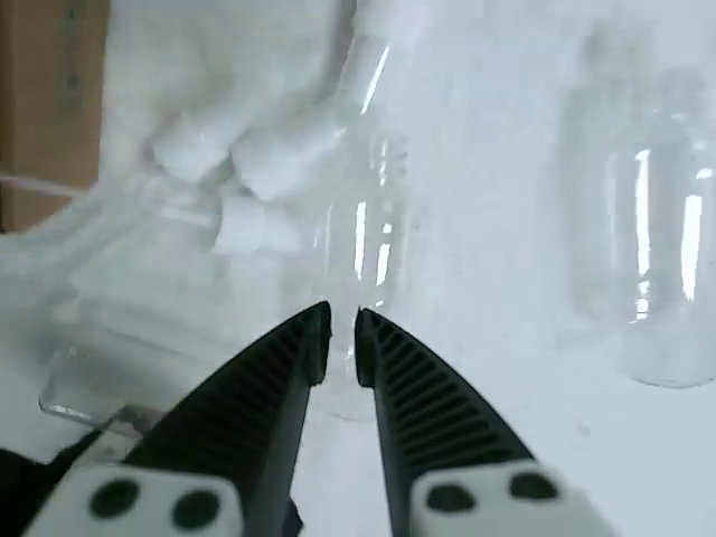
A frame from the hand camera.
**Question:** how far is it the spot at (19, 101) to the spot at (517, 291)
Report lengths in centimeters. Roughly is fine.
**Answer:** 19cm

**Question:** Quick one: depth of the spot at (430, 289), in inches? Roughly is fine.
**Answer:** 9in

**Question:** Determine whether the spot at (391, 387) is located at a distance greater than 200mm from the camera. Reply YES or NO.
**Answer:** NO

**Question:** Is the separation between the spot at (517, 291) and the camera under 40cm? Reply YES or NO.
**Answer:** YES

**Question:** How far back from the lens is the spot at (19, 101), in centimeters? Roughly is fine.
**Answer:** 15cm

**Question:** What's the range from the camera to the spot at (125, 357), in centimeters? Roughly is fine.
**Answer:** 24cm

